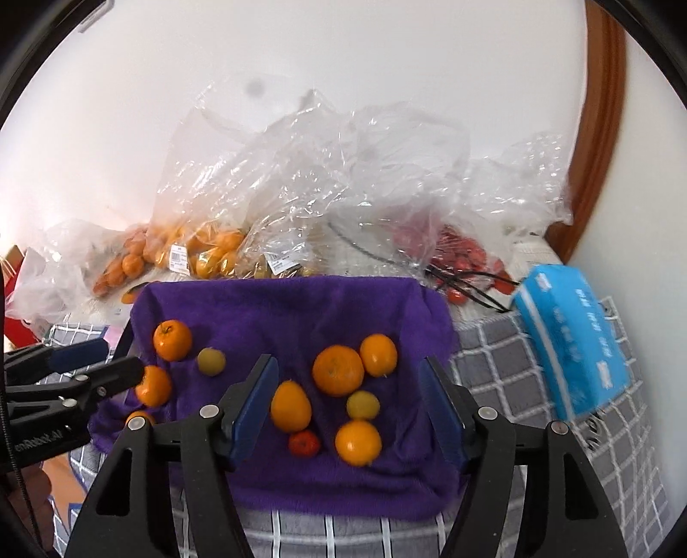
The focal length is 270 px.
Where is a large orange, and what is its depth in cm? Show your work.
Location: (337, 368)
Edge pixels: (314, 382), (361, 359)
Apparent span = sqrt((361 - 314)**2 + (382 - 359)**2) = 52 px
Physical span ~ 4.2 cm
Distance from the camera = focal length * physical span / apparent span = 270 * 4.2 / 52 = 21.8 cm
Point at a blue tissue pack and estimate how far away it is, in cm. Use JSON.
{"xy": [566, 338], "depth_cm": 17.6}
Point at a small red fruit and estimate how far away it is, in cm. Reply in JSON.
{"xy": [304, 444], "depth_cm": 17.2}
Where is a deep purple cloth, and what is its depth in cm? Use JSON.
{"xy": [284, 318], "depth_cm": 26.3}
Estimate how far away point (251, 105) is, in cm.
26.3
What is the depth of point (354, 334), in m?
0.25
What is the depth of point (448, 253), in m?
0.29
